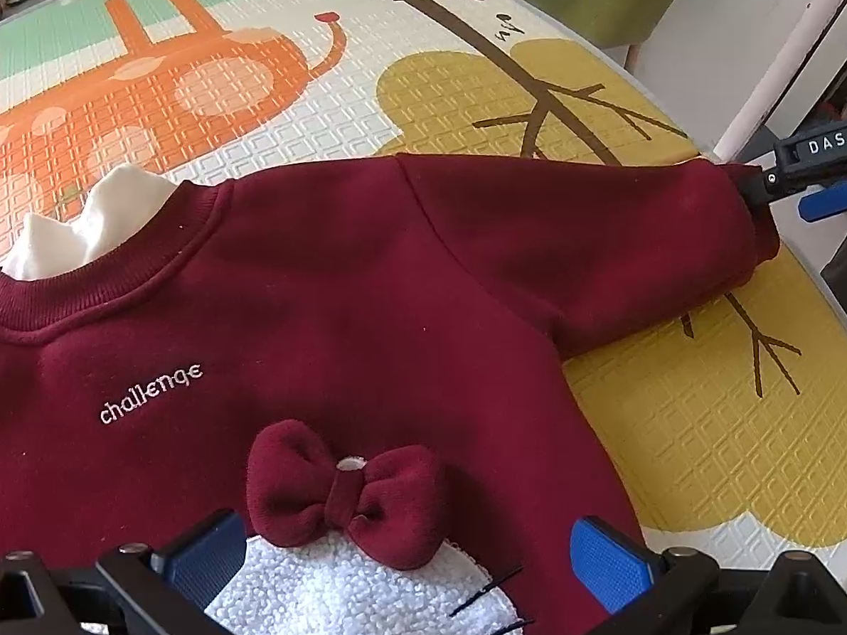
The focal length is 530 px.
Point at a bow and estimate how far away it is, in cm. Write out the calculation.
Position in the image: (345, 506)
Edge pixels: (246, 476), (449, 515)
Span in pixels = √((449 − 246)² + (515 − 476)²) = 207 px
Actual span ≈ 7.6 cm
Depth = focal length × actual span ÷ span in pixels = 530 × 7.6 ÷ 207 = 19.5 cm
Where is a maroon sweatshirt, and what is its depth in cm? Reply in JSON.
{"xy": [296, 313], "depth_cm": 22.0}
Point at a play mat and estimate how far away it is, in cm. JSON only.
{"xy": [282, 100], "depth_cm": 31.4}
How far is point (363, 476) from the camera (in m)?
0.197
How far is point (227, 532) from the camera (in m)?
0.123
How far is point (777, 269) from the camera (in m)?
0.317
